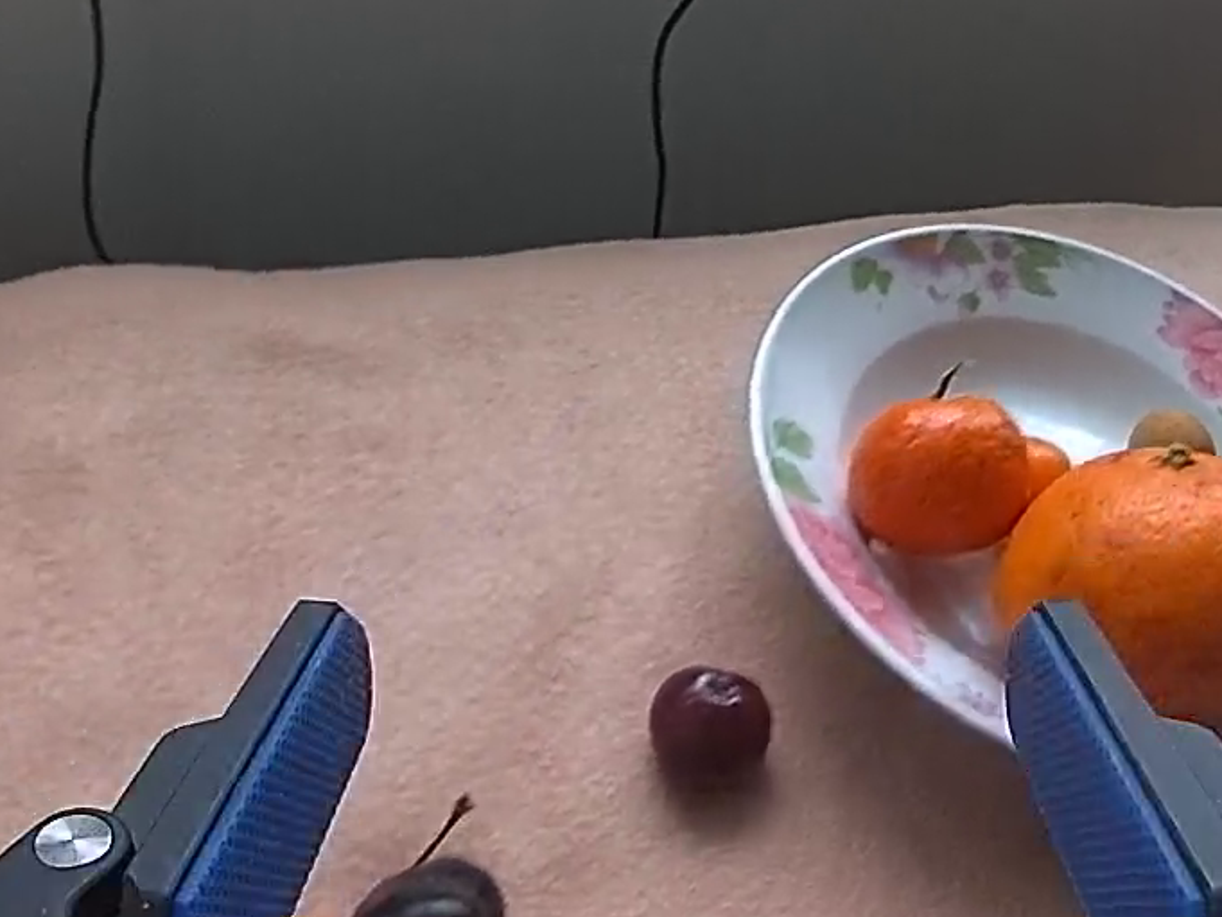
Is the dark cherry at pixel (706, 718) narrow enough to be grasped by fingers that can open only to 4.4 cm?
yes

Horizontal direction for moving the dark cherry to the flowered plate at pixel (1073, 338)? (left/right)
right

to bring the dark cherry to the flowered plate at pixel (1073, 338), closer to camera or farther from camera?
farther

